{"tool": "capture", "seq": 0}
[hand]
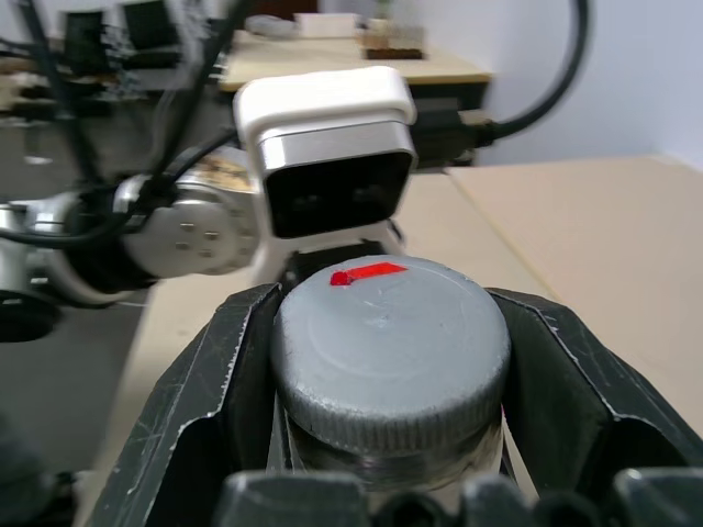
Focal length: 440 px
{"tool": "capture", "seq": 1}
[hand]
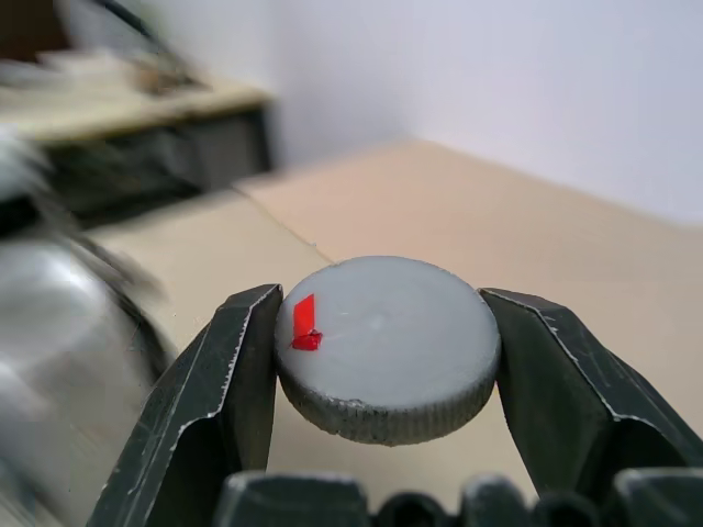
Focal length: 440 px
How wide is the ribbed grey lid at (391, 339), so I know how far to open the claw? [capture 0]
About 4.2cm
